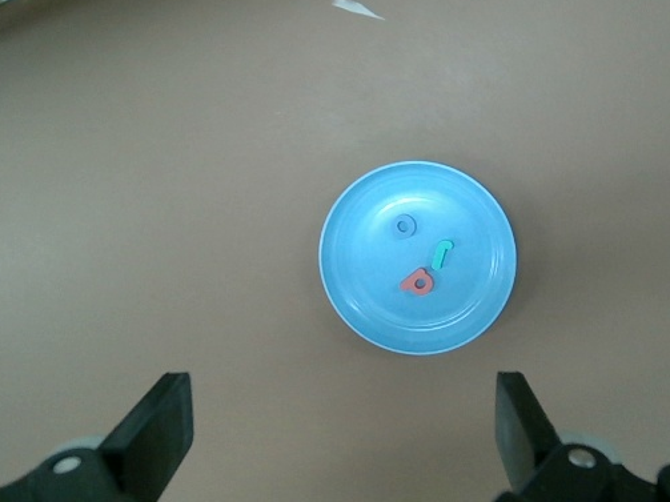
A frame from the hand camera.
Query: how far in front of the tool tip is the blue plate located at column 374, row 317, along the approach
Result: Roughly 36.7 cm
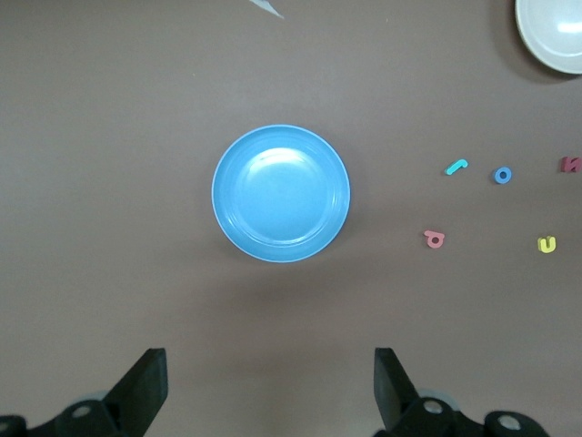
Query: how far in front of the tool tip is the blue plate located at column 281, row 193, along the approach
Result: Roughly 36.6 cm
